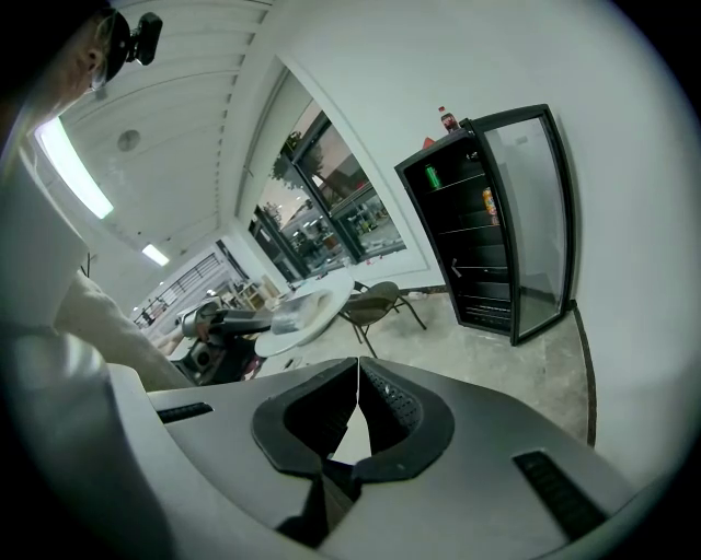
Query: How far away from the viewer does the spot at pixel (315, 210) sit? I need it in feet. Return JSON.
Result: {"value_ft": 6.6}
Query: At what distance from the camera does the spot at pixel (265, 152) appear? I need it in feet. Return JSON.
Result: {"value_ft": 5.4}
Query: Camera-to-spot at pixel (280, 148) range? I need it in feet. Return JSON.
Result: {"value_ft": 4.9}
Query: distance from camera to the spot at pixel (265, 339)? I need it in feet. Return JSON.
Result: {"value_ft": 0.6}
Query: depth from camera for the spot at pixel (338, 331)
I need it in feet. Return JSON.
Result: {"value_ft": 6.0}
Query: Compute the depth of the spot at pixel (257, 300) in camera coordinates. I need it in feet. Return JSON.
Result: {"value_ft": 15.1}
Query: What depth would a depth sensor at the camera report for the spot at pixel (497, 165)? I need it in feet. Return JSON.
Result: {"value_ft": 1.1}
